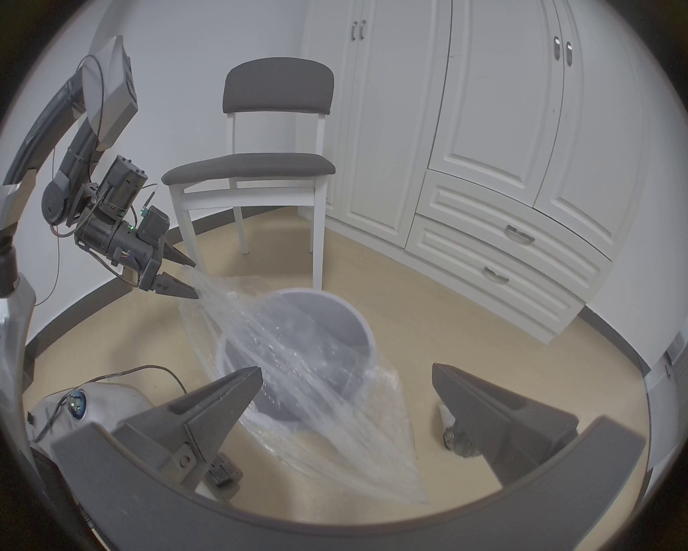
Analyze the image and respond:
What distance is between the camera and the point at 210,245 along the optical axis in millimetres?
859

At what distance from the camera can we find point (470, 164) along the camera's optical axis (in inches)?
19.79

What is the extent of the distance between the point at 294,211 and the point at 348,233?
530 mm

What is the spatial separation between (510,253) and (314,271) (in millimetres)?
678

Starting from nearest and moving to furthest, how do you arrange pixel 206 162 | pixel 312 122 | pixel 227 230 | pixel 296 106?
1. pixel 206 162
2. pixel 296 106
3. pixel 312 122
4. pixel 227 230

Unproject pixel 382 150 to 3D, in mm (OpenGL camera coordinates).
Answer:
(160, 525, -679)

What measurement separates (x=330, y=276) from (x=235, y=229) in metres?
0.72

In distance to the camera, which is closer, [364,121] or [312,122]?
[364,121]

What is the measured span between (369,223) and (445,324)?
57.8cm

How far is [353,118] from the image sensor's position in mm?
676

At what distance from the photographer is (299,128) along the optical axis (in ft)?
2.88

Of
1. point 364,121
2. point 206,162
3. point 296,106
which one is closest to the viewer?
point 206,162

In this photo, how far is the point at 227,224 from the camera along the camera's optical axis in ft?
3.50

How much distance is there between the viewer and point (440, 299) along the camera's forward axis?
0.71 m

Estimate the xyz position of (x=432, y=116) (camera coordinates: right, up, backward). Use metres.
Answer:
(0.314, 0.570, -0.495)

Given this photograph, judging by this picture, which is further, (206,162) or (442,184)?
(442,184)

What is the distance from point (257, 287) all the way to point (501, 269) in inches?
35.91

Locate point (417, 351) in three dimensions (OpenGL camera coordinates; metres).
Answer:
(0.222, -0.225, -0.519)

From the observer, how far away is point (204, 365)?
397 millimetres

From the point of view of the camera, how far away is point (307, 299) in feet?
1.11

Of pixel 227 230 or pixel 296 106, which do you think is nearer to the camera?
pixel 296 106

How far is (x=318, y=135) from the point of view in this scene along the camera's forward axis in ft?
1.86

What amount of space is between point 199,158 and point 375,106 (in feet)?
3.01
